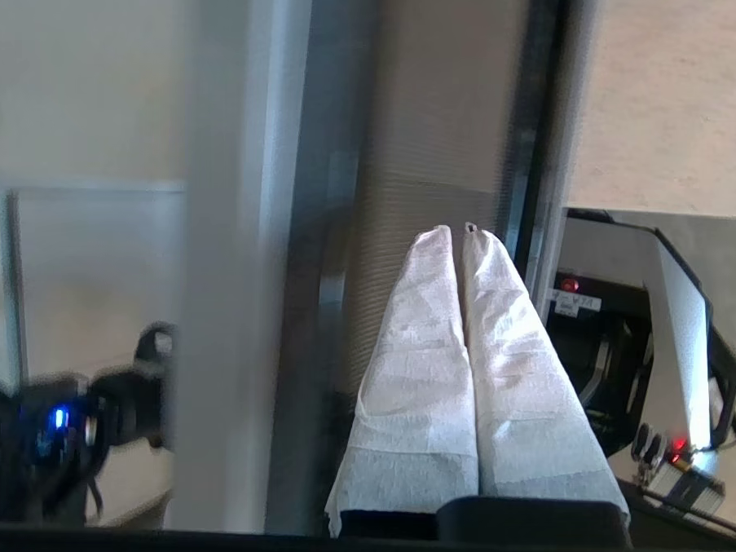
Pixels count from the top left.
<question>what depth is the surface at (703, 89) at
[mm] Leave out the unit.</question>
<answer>288</answer>
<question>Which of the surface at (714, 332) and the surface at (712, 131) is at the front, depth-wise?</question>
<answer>surface at (712, 131)</answer>
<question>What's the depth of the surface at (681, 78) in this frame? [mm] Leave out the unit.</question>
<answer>294</answer>
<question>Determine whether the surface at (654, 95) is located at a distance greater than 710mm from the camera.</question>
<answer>no</answer>
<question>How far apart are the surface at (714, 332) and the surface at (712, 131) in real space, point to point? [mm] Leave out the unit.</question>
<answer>725</answer>
